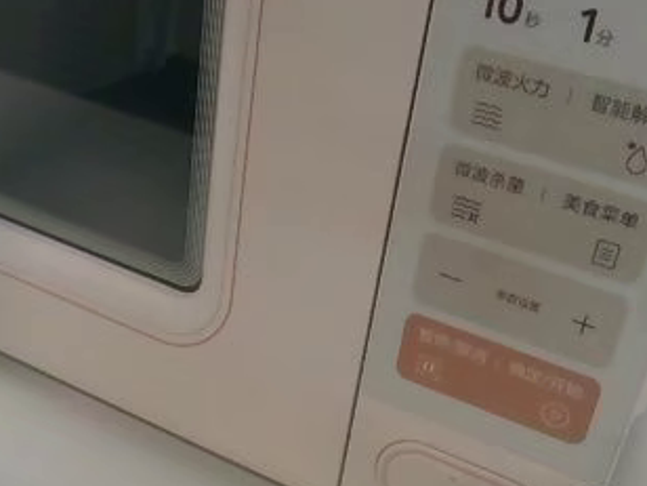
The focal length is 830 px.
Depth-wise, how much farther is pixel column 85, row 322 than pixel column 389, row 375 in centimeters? 6.0 centimetres
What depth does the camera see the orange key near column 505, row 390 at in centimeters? 23.7 centimetres
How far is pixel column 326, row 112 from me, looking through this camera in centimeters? 23.5 centimetres
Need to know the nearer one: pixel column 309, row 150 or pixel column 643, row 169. Pixel column 643, row 169
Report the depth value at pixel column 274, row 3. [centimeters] 23.2 centimetres
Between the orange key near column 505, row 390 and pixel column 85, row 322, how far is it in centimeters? 16.2 centimetres
